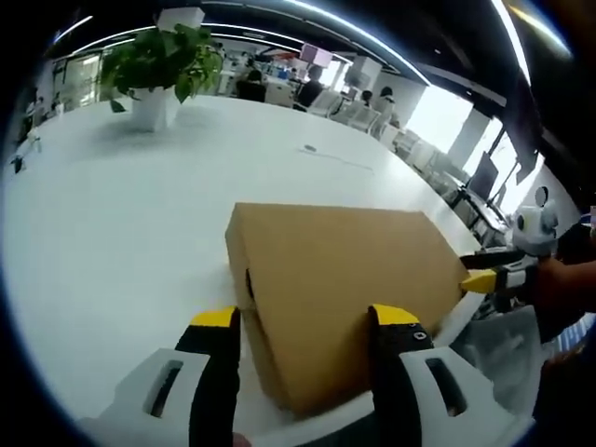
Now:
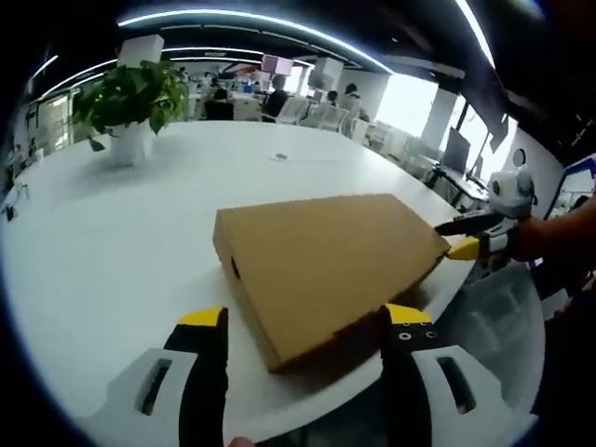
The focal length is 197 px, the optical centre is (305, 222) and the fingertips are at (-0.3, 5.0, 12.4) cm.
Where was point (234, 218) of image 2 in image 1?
[252, 214]
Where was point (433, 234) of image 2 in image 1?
[457, 263]
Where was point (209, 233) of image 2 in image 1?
[222, 227]
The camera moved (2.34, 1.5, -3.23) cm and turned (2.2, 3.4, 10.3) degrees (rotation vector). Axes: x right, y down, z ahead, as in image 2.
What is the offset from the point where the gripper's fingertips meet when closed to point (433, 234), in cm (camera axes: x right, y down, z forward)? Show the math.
Match in image 1: (457, 263)
Lens distortion: too large to triangulate
Estimated depth ≈ 25.7 cm
Right of the camera ≈ 19.8 cm
Down from the camera ≈ 1.9 cm
From the fingertips = (right, down, depth) - fingertips = (19.8, 1.9, 25.7) - (-0.3, 5.0, 12.4) = (20.1, -3.1, 13.3) cm
Between the fingers? no
